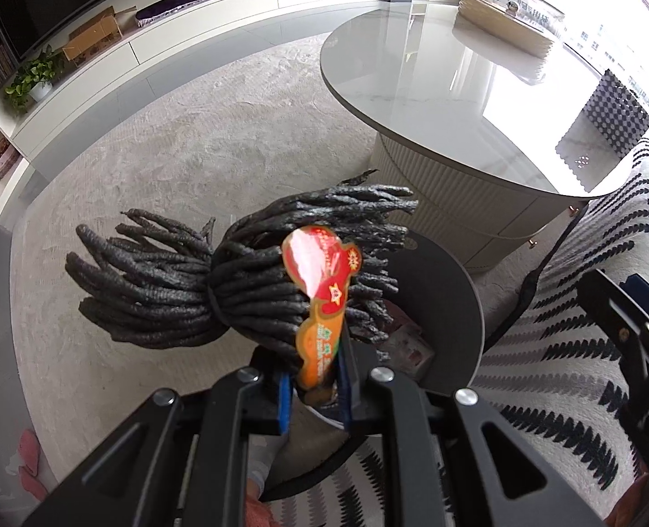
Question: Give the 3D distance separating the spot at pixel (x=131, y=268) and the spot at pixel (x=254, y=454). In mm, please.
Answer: ~470 mm

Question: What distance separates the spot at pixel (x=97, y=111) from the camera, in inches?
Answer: ~34.4 in

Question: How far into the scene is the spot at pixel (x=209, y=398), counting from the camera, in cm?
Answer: ~6.6 cm

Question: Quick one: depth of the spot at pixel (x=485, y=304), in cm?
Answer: ~53.8 cm

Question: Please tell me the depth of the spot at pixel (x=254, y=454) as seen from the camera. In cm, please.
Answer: ~39.5 cm

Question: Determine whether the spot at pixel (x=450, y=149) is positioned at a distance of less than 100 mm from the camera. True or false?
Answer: false

